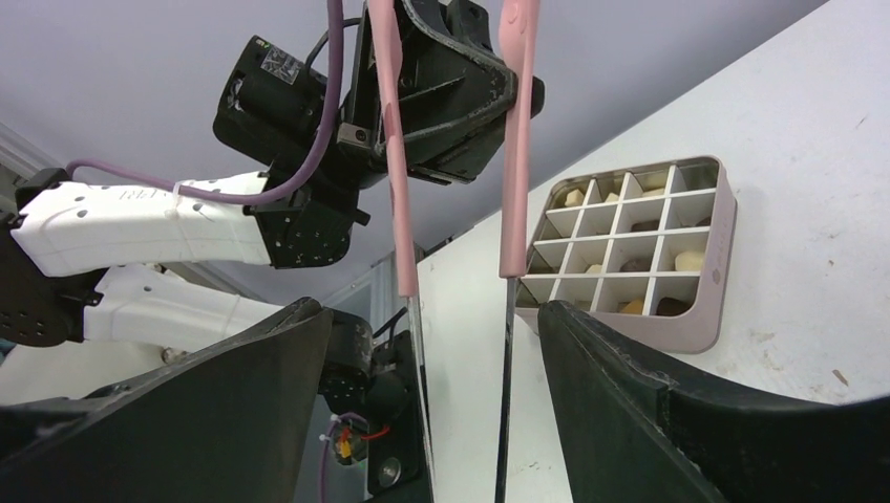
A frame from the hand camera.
please estimate depth for the divided box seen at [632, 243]
(in inches) No need to be exact.
17
Can you confirm the divided box lies to the right of the end effector? True or false?
True
